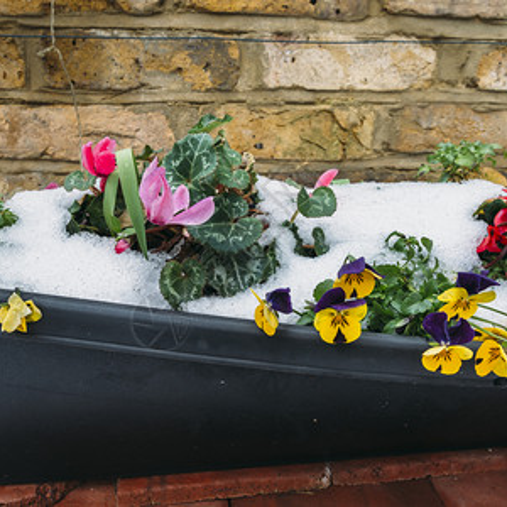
What's the real length of the pink cyclamen flower at (169, 200), longest dimension?
approximately 0.06 m
Check whether the width of the yellow pansy flower at (338, 316) is under 0.02 m.
no
Of the red brick at (421, 465) and the weathered brick at (61, 130), which has the smaller depth?
the red brick
